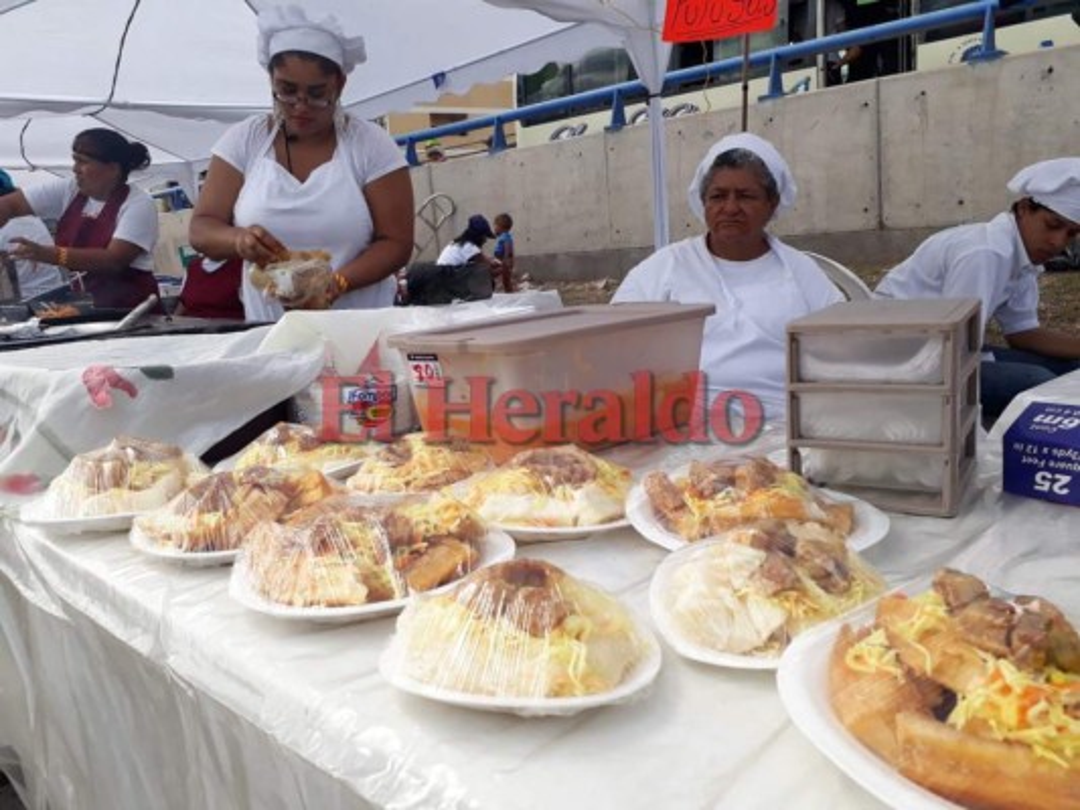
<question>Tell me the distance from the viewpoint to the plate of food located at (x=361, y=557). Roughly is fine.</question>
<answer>36 in</answer>
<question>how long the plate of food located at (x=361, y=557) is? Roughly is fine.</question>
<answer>9 in</answer>
